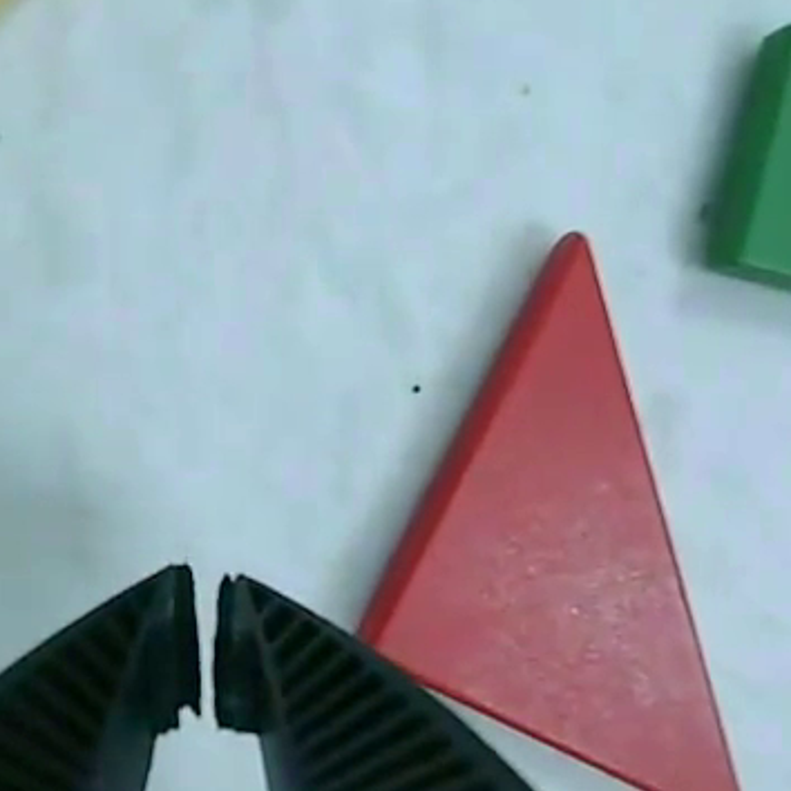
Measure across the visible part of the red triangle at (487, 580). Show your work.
True size ~ 4.4 cm
Edge pixels: (365, 615), (667, 531)
Size in pixels = sqrt((667 - 365)**2 + (615 - 531)**2) = 313 px
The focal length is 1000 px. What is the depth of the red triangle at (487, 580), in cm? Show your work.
Distance = focal length * true size / size in pixels = 1000 * 4.4 / 313 = 14.1 cm
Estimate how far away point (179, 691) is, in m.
0.12
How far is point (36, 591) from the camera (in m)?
0.15
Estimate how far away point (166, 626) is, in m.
0.12
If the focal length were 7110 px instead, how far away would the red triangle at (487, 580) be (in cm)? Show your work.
Distance = focal length * true size / size in pixels = 7110 * 4.4 / 313 = 99.9 cm
